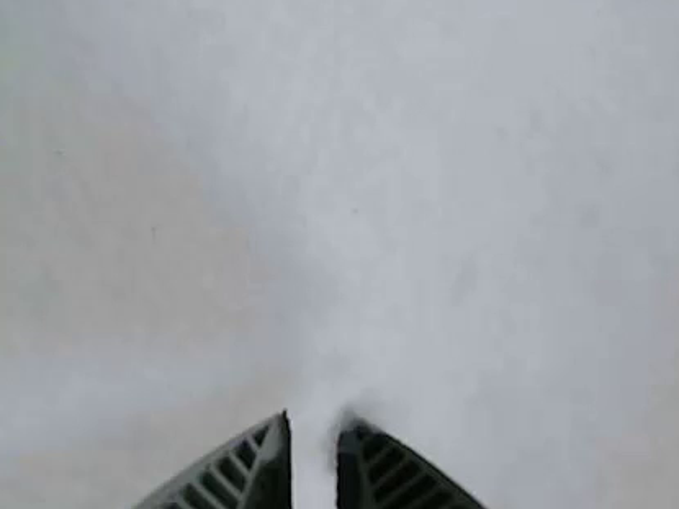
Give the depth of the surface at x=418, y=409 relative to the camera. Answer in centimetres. about 14.3 cm
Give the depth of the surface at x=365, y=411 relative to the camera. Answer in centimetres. about 14.3 cm
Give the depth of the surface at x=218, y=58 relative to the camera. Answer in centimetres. about 14.1 cm
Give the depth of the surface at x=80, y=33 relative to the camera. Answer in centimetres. about 14.0 cm
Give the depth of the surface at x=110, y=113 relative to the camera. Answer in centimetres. about 14.0 cm
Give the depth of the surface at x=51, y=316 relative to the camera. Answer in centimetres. about 14.1 cm
